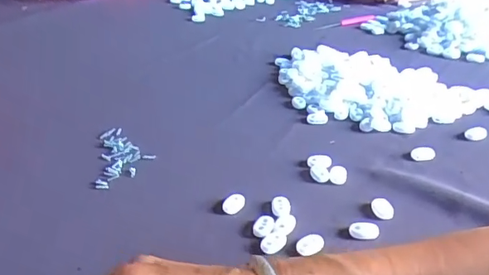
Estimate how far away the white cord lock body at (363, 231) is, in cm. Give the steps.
Endpoints: (348, 230), (379, 231)
Real size: about 2.5 cm
Apparent size = sqrt((379 - 348)^2 + (231 - 230)^2) = 31 px
Focal length: about 490 px
Depth = focal length * real size / apparent size = 490 * 2.5 / 31 = 39.5 cm
